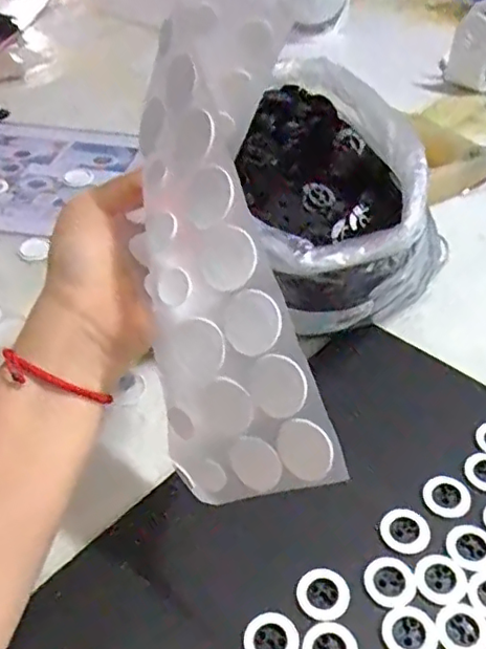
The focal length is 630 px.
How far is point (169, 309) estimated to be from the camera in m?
0.308

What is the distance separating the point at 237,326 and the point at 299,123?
27.9 cm

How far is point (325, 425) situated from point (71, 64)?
2.339 ft

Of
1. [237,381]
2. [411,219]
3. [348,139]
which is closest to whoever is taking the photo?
[237,381]

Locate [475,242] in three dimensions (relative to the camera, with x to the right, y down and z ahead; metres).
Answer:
(0.217, -0.076, 0.590)

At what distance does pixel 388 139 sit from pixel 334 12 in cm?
54.3

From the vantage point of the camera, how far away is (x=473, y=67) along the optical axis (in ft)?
2.614

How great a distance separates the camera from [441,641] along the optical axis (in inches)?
12.79

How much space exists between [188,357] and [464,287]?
1.066 feet

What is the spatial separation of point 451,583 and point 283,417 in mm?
157

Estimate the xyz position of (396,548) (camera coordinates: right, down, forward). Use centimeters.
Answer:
(9.1, 13.2, 36.4)

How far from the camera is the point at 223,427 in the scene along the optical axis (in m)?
0.307

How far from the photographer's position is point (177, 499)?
38.6cm

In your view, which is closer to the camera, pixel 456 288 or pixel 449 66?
pixel 456 288

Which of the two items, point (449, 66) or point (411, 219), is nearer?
point (411, 219)

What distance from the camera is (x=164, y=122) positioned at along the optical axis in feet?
1.040

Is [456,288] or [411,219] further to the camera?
[456,288]

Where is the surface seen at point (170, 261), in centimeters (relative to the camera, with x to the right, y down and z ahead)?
(-3.5, -3.0, 30.5)

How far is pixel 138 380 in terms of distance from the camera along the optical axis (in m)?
0.470

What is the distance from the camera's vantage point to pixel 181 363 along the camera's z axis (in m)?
0.310

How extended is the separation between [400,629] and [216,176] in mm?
253

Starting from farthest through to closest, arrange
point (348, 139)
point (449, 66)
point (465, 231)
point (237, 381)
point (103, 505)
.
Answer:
point (449, 66) → point (465, 231) → point (348, 139) → point (103, 505) → point (237, 381)

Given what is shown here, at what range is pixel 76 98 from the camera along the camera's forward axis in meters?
0.837
